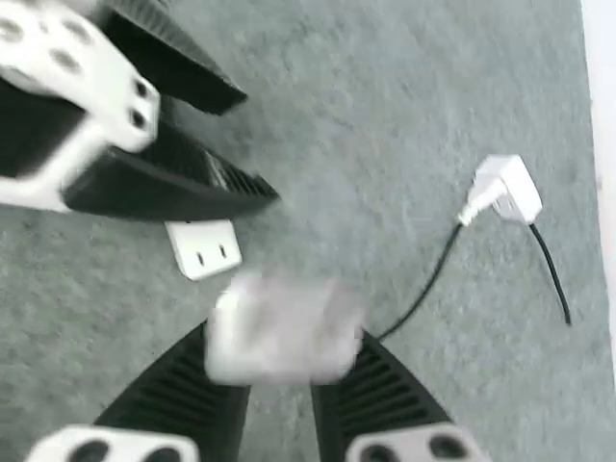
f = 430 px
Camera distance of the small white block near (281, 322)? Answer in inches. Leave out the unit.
4.2
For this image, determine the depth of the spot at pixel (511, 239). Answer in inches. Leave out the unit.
13.6
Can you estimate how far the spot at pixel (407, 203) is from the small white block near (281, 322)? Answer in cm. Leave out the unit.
20.7
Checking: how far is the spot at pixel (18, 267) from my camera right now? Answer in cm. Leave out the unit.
20.0
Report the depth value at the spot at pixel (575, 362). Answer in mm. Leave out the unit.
399
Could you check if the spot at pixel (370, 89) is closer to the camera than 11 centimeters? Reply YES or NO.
NO.
